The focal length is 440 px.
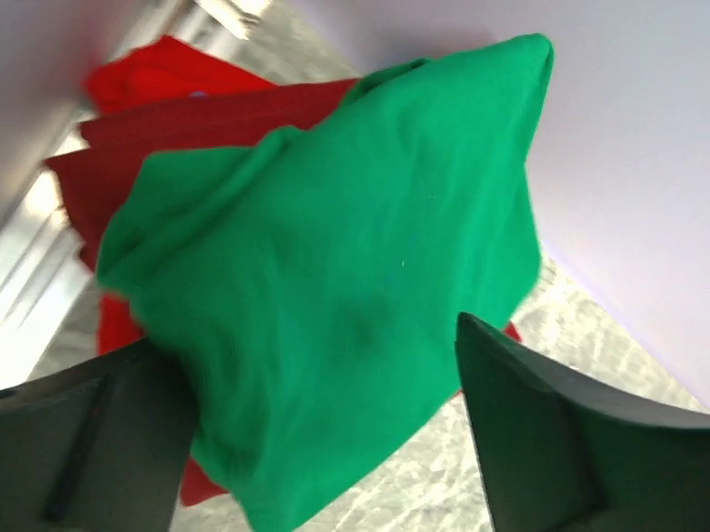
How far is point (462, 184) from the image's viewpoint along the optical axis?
0.707ft

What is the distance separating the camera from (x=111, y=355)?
102 millimetres

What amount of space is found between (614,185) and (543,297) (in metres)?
0.182

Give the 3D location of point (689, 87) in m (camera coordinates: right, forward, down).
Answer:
(0.183, 0.234, -0.099)

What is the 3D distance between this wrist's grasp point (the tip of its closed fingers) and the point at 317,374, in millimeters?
44

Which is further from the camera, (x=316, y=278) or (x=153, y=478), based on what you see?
(x=316, y=278)

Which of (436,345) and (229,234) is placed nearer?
(229,234)

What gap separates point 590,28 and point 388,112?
138 millimetres

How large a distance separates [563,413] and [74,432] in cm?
8.5

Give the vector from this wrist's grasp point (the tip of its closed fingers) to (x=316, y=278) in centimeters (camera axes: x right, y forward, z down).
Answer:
(-0.8, 2.2, -1.4)

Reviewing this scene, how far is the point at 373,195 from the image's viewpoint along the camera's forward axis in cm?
18.2

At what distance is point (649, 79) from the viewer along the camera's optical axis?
241 mm

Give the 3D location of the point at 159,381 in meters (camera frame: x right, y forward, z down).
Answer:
(-0.048, 0.106, 0.028)

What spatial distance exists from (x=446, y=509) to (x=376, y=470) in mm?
109

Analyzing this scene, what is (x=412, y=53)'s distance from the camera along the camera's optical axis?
0.313m

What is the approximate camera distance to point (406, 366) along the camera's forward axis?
0.693ft

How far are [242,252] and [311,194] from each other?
0.116 feet

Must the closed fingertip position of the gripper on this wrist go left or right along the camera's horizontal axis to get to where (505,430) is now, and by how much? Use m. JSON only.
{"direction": "right", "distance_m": 0.042}

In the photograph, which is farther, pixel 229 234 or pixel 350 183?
pixel 350 183

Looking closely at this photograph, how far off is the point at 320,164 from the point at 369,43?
203 mm

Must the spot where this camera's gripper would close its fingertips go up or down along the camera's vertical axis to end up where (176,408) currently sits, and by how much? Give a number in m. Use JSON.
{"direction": "down", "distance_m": 0.020}

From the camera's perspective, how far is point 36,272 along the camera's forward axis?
252mm

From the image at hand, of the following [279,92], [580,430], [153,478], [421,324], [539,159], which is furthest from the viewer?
[539,159]

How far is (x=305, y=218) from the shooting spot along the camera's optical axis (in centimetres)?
16.2

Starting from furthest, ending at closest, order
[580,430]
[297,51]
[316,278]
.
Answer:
[297,51] → [316,278] → [580,430]

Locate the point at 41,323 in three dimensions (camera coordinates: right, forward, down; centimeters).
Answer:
(-18.4, 25.3, 3.2)

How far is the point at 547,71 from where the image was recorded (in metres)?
0.240
